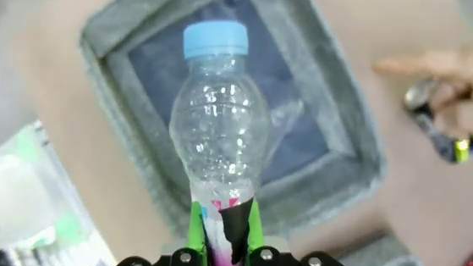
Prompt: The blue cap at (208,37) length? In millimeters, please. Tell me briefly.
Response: Physically, the blue cap at (208,37) is about 29 millimeters in length.

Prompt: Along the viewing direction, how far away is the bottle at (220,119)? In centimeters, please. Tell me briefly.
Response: The camera sees the bottle at (220,119) at a depth of 12.9 centimeters.

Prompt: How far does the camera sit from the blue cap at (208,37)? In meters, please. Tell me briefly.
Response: The depth of the blue cap at (208,37) is 0.133 meters.

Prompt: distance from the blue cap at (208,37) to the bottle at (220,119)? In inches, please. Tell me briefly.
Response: As the crow flies, the blue cap at (208,37) to the bottle at (220,119) is 1.5 inches.

